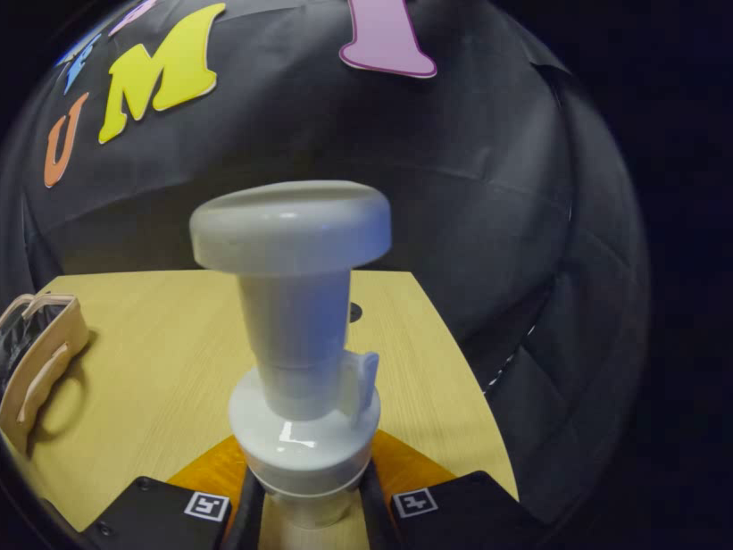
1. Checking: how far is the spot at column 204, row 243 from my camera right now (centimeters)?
Approx. 4.9 centimeters.
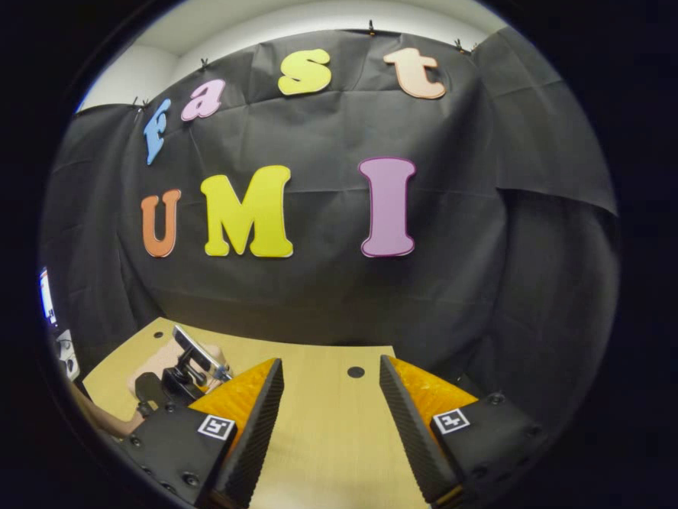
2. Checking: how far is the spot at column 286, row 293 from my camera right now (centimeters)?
Approx. 83.3 centimeters.
